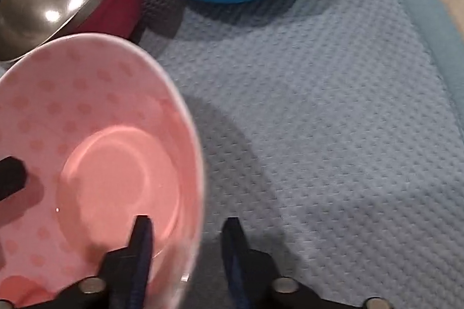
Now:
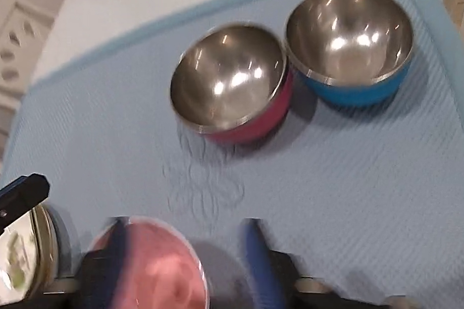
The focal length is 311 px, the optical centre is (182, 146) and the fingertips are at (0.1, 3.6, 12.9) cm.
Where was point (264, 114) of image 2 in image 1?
[90, 16]
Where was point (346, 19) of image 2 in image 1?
out of view
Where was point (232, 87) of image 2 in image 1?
[70, 9]
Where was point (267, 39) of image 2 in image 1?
out of view
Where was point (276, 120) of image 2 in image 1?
[119, 32]
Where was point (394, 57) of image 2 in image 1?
out of view
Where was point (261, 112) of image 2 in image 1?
[84, 14]
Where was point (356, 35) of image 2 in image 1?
out of view
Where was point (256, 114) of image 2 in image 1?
[77, 16]
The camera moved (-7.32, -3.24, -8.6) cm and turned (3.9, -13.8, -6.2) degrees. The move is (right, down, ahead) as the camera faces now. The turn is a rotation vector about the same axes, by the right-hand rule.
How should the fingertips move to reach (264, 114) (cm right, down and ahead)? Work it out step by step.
Same point in image 1: (90, 16)
Lens distortion: too large to triangulate
Depth by eye ≈ 24.8 cm
Right of the camera ≈ 6.7 cm
Down from the camera ≈ -2.6 cm
From the fingertips = (right, down, depth) − fingertips = (6.7, -2.6, 24.8) − (0.1, 3.6, 12.9) = (6.6, -6.2, 11.9) cm
Between the fingers? no
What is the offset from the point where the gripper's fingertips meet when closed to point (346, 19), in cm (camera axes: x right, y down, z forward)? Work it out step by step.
Same point in image 1: out of view, so can't triangulate
Depth by eye ≈ 25.8 cm
Right of the camera ≈ 16.2 cm
Down from the camera ≈ -12.6 cm
From the fingertips = (right, down, depth) − fingertips = (16.2, -12.6, 25.8) − (0.1, 3.6, 12.9) = (16.1, -16.2, 12.9) cm
Between the fingers? no
